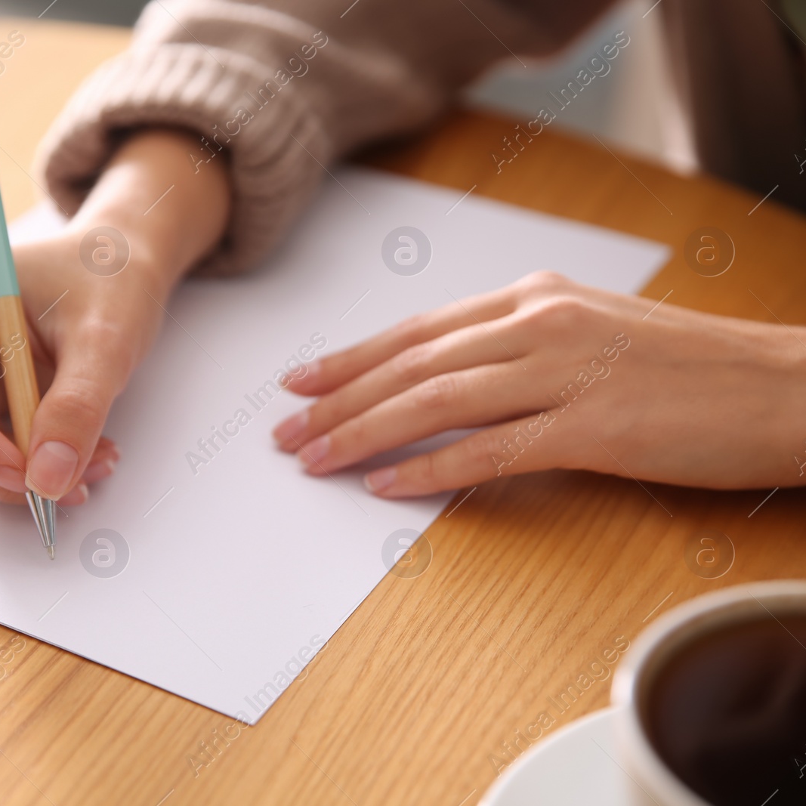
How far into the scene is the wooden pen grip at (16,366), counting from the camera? 35.8 centimetres
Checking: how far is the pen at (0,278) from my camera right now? 36.9 centimetres
